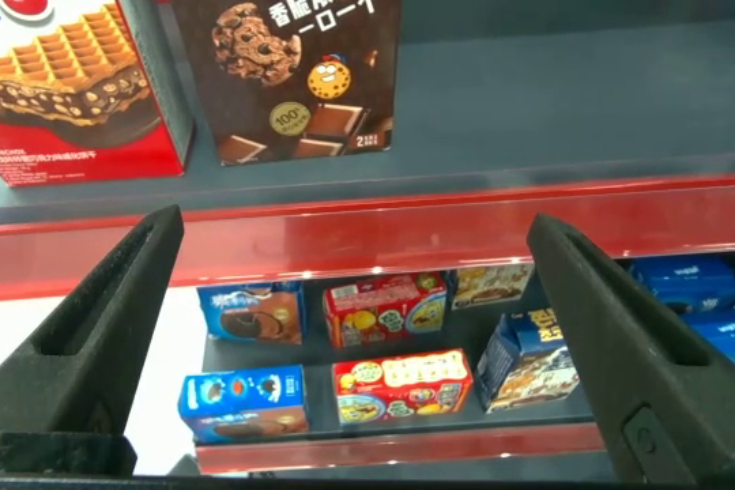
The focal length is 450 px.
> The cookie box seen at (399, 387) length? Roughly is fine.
14 centimeters
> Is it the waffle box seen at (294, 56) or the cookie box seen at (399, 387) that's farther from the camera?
the cookie box
